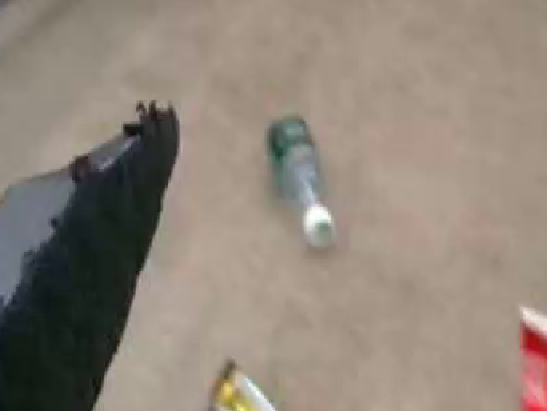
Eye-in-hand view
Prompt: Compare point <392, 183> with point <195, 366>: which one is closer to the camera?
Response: Depth-wise, of point <392, 183> and point <195, 366>, the nearer is point <195, 366>.

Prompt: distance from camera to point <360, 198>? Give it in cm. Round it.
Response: Seen from the camera, point <360, 198> lies at a depth of 82 centimeters.

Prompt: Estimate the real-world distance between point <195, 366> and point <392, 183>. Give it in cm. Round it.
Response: The 3D distance between point <195, 366> and point <392, 183> comes to 32 centimeters.

